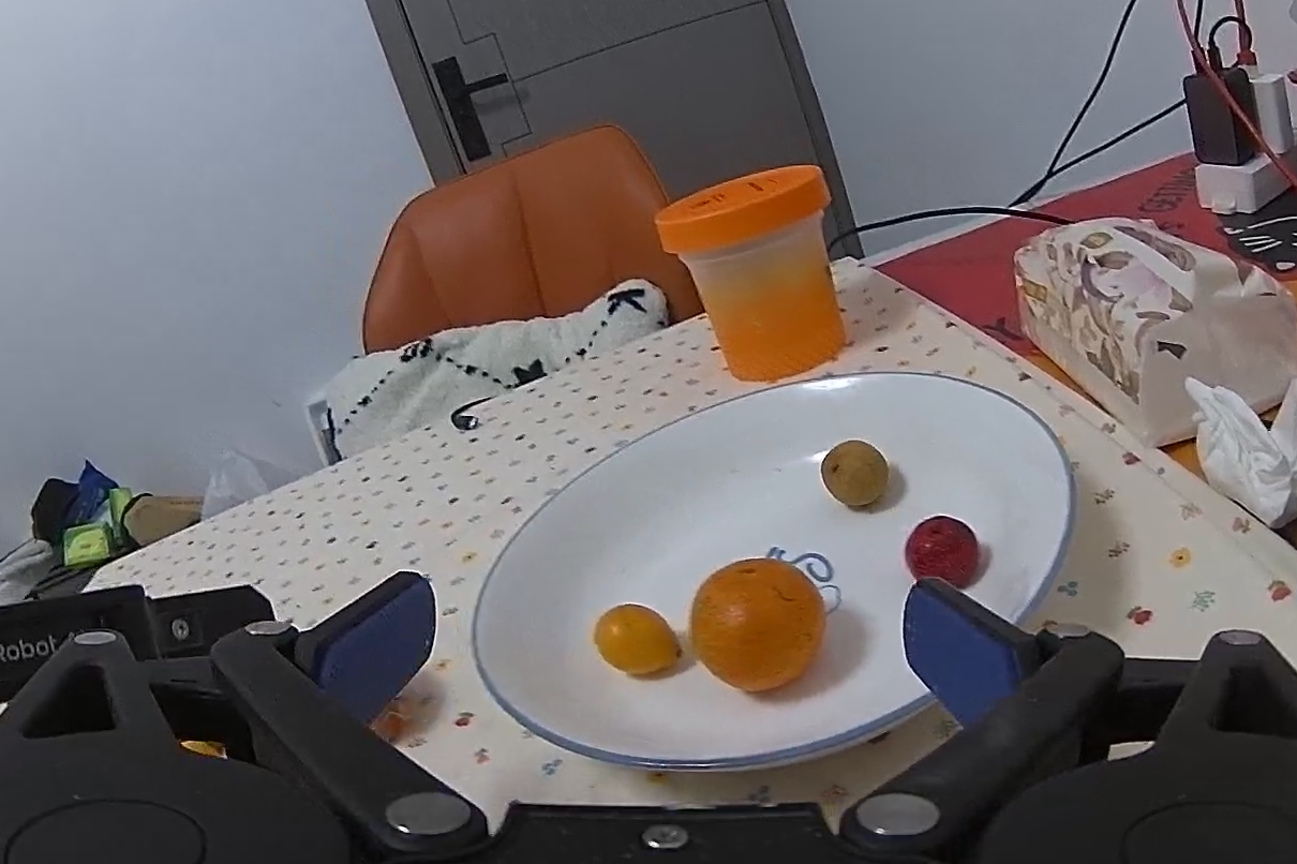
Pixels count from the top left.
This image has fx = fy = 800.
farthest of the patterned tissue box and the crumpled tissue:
the patterned tissue box
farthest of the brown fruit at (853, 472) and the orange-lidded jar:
the orange-lidded jar
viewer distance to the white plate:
25.6 centimetres
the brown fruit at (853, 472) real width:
2.8 centimetres
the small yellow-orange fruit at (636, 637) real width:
3.0 centimetres
